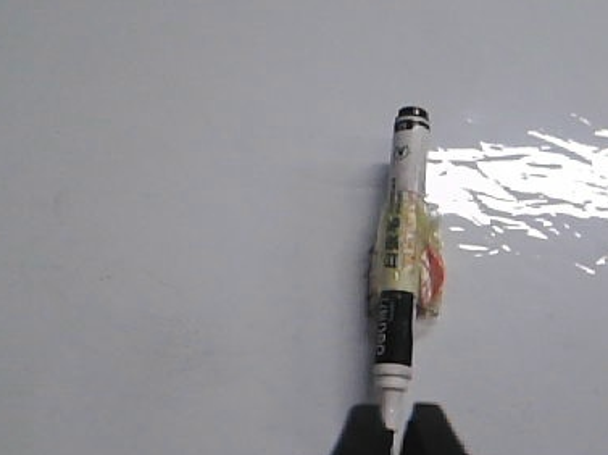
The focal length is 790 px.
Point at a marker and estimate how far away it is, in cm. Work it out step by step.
Position in the image: (400, 244)
Opposite edges: (374, 264), (421, 270)
Size in the image = sqrt((421 - 374)^2 + (270 - 264)^2) = 47 px
True size ≈ 1.9 cm
Depth = focal length * true size / size in the image = 790 * 1.9 / 47 = 31.9 cm
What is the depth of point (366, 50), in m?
0.374
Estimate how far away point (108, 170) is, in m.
0.340
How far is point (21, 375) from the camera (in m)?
0.301
